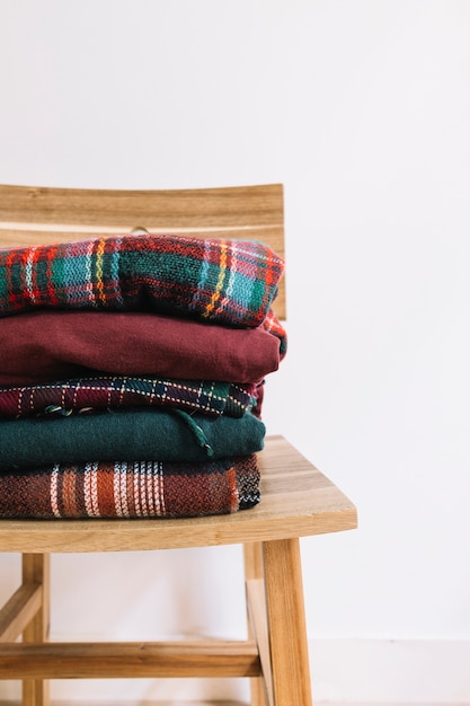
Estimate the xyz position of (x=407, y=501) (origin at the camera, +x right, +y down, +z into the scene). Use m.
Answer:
(0.30, 0.26, 0.96)

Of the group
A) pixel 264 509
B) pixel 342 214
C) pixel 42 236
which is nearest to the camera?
pixel 264 509

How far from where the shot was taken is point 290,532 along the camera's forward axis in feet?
1.27

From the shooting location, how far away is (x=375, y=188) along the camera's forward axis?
954 mm

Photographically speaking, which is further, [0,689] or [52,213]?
[0,689]

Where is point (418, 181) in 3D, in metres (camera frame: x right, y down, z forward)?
(0.32, -0.30, 0.95)

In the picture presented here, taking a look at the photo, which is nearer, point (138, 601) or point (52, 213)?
point (52, 213)

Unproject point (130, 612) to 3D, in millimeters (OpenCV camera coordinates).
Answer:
(-186, 461, 983)

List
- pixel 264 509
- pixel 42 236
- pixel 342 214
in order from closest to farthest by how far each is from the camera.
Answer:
pixel 264 509 < pixel 42 236 < pixel 342 214

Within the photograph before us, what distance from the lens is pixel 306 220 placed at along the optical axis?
96cm

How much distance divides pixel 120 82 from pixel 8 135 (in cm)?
22

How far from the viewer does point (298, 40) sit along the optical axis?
3.14ft

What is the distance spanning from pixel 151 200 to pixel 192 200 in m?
0.06

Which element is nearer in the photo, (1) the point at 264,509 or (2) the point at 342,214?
(1) the point at 264,509

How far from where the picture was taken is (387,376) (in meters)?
0.96

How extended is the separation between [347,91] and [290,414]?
0.57 m

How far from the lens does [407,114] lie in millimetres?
954

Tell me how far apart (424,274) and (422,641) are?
632 mm

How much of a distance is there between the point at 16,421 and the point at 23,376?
0.04 metres

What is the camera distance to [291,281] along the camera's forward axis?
0.96 m

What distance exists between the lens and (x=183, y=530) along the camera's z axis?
384 mm

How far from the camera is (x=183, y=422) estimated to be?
1.37 feet

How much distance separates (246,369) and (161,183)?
25.5 inches
